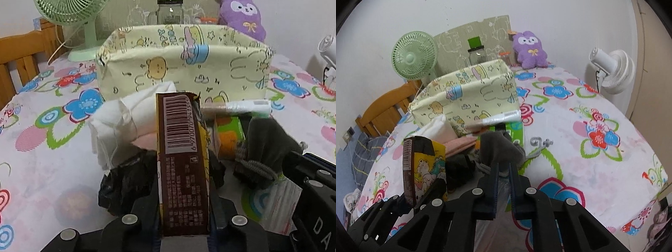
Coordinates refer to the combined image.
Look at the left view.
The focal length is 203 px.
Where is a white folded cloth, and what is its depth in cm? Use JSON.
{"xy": [121, 122], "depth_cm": 13.3}
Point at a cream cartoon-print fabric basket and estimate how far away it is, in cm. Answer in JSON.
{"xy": [179, 62], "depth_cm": 19.5}
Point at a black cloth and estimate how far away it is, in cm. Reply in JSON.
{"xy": [123, 185], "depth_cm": 13.0}
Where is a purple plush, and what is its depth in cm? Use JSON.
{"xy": [242, 13], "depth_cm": 52.0}
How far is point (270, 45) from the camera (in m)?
0.698
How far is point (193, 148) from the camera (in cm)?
9.1
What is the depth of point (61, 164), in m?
0.192
